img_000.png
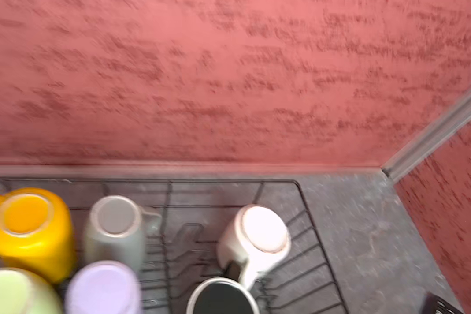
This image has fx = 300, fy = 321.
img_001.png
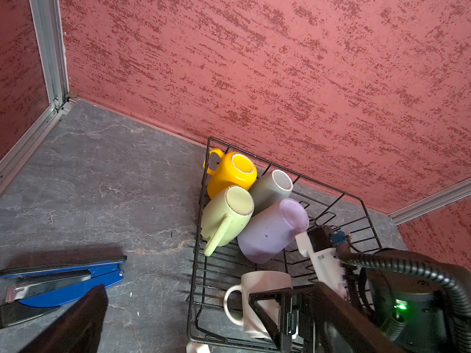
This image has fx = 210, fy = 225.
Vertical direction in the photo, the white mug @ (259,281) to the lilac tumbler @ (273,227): up.
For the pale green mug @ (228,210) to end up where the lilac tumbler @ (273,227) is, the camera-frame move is 78 millimeters to the right, 29 millimeters down and 13 millimeters forward.
